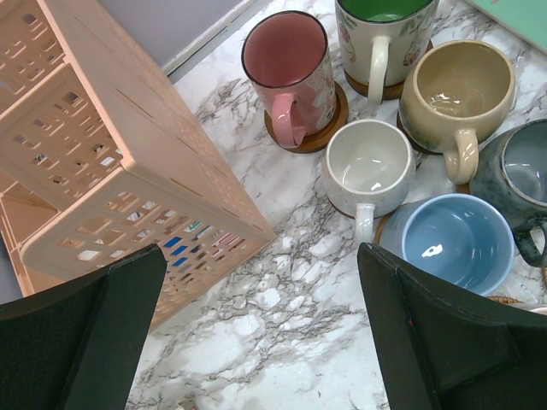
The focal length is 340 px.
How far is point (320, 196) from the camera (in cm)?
41.4
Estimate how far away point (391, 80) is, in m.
0.395
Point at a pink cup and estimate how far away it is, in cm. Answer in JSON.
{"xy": [285, 55], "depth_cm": 36.0}
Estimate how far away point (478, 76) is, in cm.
33.4
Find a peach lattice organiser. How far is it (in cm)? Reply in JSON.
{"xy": [88, 114], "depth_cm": 21.9}
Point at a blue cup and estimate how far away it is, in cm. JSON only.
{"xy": [455, 237], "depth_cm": 35.5}
